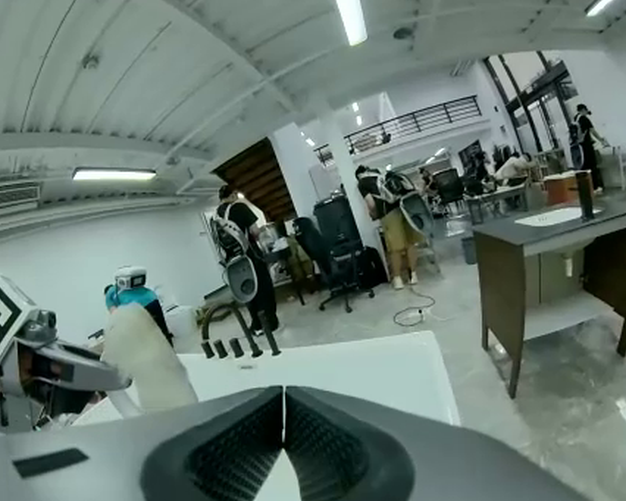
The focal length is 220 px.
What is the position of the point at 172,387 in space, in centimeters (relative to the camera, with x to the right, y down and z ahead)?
(-15.0, 14.6, 18.3)

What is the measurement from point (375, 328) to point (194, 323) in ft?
10.075

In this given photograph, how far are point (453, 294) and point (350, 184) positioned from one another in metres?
1.821

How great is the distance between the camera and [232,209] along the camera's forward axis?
210.9 centimetres

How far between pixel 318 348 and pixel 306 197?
131.27 inches

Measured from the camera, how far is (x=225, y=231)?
206.9 centimetres

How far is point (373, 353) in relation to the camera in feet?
2.180

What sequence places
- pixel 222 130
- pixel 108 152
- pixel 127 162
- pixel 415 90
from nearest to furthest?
pixel 108 152 → pixel 127 162 → pixel 222 130 → pixel 415 90

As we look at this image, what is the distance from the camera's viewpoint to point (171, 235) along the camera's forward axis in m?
3.896

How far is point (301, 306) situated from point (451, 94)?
905.8cm

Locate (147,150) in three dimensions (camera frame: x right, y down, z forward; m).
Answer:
(-2.024, -1.320, 2.248)

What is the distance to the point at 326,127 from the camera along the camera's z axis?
9.392ft

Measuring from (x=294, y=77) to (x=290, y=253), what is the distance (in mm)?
2310

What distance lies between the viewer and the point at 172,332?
310.6cm

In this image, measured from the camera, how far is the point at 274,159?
3991 millimetres

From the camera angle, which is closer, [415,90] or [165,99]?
[165,99]

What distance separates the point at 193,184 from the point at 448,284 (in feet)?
14.764

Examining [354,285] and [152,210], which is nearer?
[354,285]

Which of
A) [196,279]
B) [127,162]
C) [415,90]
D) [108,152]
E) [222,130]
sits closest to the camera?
[108,152]

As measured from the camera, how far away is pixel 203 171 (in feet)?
11.434

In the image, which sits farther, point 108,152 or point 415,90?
point 415,90

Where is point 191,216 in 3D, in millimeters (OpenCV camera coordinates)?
(-2704, -813, 4547)

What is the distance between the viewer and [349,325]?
6.651ft
